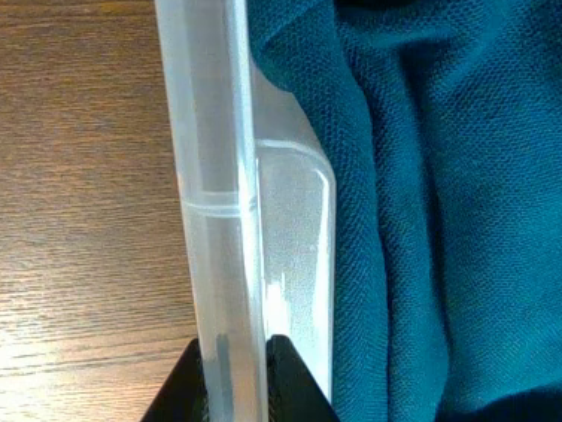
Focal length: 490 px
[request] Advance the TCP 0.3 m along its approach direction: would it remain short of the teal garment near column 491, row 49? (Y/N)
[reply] N
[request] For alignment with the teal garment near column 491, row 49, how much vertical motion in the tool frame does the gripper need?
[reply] 0.041 m up
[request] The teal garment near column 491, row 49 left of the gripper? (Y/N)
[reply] N
